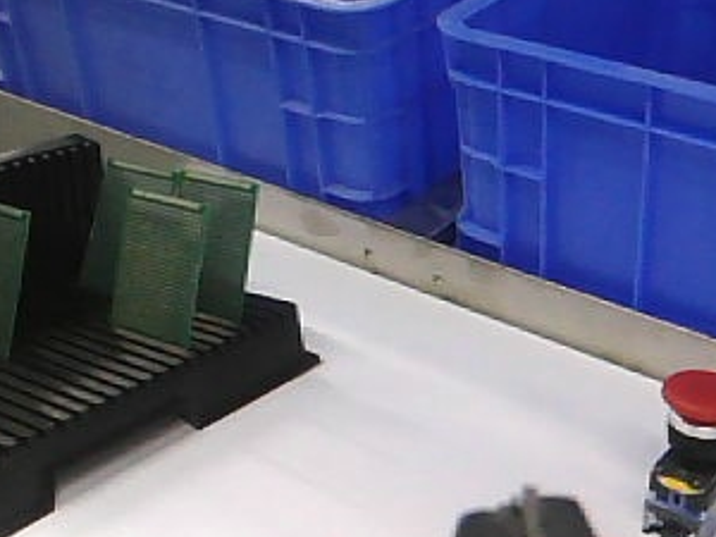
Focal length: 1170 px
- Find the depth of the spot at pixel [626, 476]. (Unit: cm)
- 57.9 cm
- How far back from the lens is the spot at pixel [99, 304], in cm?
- 67.5 cm
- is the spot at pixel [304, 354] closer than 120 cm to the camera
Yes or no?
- yes
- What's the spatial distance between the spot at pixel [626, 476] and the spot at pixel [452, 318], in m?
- 0.180 m
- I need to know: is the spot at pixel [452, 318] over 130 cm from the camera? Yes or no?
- no
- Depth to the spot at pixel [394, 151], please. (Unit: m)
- 0.768 m
